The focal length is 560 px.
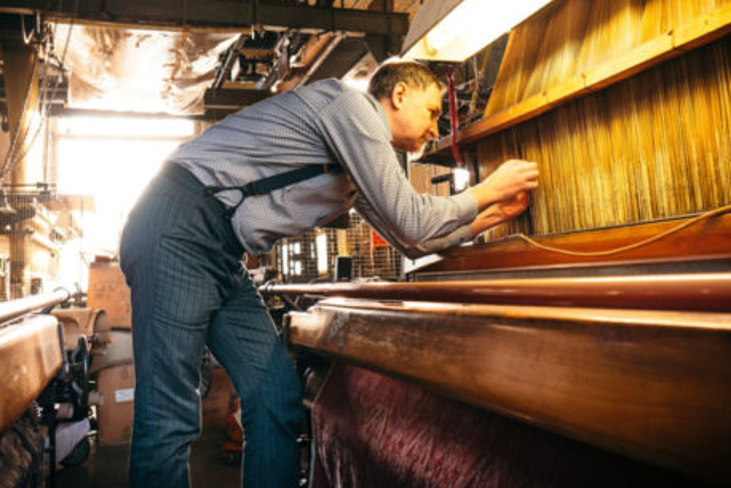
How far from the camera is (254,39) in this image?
4218 millimetres

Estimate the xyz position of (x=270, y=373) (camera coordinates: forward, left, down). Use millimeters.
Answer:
(1438, 241, 329)

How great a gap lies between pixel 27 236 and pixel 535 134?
7700mm

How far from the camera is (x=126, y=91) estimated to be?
13.9 feet

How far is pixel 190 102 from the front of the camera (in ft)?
15.7

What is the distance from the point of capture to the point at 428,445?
1.13 m

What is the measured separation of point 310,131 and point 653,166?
0.87m

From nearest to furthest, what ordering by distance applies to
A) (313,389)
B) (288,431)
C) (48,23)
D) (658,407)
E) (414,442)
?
(658,407) < (414,442) < (288,431) < (313,389) < (48,23)

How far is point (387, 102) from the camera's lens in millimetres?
1581

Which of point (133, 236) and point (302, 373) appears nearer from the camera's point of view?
point (133, 236)

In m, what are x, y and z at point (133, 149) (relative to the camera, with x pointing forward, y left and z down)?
(10.13, 4.26, -1.74)

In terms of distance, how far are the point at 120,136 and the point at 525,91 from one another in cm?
933

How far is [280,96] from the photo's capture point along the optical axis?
140 centimetres

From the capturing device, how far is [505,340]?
0.67 meters

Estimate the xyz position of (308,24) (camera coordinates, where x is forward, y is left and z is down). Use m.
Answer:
(3.75, 0.39, -1.50)

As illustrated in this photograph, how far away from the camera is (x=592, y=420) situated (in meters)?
0.54

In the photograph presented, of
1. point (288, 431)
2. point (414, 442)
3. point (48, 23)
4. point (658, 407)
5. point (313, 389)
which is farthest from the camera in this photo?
point (48, 23)

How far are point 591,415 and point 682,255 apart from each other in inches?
31.5

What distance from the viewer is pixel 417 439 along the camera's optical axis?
3.83 ft

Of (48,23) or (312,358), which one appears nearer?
(312,358)

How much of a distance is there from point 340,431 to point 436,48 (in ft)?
4.45

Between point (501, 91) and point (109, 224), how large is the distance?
11859 mm
